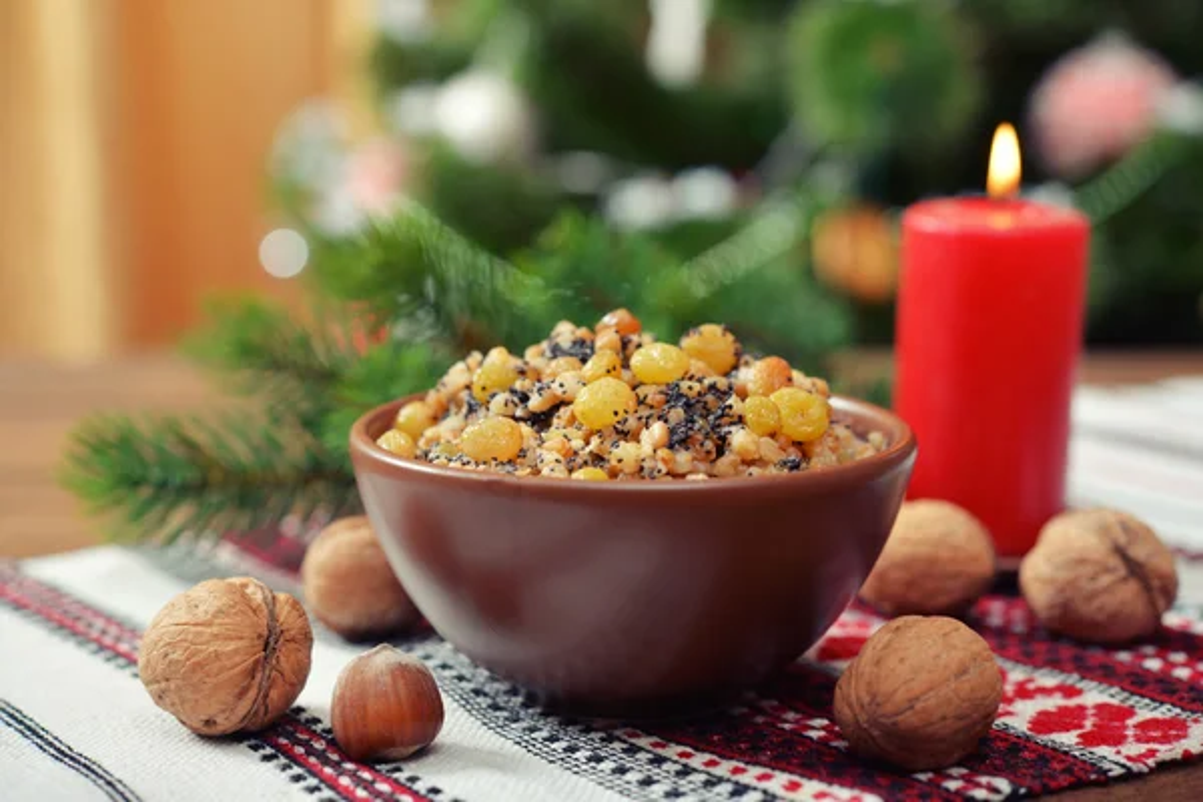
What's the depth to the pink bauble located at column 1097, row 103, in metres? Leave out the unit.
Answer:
1.073
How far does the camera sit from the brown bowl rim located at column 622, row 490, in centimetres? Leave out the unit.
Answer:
50.1
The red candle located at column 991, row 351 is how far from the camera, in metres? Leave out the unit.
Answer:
0.640
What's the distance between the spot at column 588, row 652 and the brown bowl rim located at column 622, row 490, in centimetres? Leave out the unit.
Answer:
4.4
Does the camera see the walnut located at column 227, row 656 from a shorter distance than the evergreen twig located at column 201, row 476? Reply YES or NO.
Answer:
YES
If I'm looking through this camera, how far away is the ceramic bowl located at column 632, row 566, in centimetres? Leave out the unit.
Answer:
50.8
